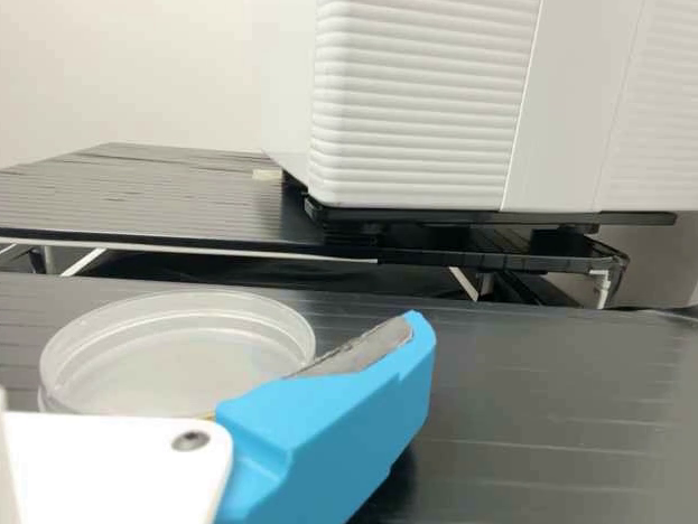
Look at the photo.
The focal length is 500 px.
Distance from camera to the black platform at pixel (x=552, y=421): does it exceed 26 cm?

No.

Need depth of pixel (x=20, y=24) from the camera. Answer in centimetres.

About 89.3 cm.

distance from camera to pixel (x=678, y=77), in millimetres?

About 335 mm.

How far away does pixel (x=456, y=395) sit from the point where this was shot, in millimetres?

About 204 mm.

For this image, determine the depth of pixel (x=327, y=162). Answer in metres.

About 0.304 m.

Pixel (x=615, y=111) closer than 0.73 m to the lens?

Yes.

